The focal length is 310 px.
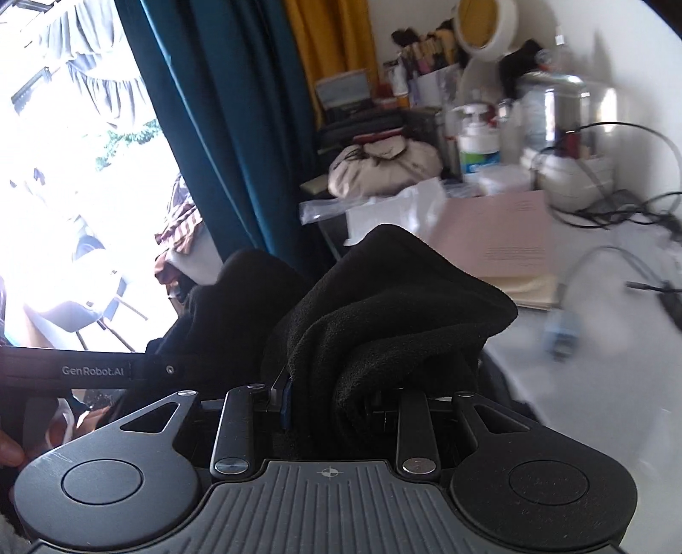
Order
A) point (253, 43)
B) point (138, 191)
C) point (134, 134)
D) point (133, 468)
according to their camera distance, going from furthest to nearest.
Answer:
1. point (138, 191)
2. point (134, 134)
3. point (253, 43)
4. point (133, 468)

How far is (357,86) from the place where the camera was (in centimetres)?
83.4

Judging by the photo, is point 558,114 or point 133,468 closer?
point 133,468

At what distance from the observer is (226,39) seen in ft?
1.930

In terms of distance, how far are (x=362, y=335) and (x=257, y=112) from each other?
793 millimetres

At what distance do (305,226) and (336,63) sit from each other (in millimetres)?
551

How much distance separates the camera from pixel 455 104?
2.117 feet

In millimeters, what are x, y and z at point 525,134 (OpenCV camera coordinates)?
(398, -324, 481)

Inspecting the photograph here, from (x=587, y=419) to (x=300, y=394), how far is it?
0.293 meters

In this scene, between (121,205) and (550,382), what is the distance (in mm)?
2913

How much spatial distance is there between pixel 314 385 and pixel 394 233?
96mm

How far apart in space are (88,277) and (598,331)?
7.710 feet

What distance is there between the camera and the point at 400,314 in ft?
0.348

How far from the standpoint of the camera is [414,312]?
106 mm

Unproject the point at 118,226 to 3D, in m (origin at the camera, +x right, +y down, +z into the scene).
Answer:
(-1.824, -0.627, 2.316)

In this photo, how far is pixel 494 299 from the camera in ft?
0.366

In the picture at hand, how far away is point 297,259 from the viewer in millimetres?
931

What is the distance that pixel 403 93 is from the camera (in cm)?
79.3

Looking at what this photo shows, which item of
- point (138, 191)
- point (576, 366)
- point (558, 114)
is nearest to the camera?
point (576, 366)

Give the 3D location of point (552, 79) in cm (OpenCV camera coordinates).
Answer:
(41.9, -40.4, 36.7)

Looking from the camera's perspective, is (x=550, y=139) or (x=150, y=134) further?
(x=150, y=134)

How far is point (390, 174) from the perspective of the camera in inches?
25.86

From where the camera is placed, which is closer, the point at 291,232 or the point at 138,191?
the point at 291,232
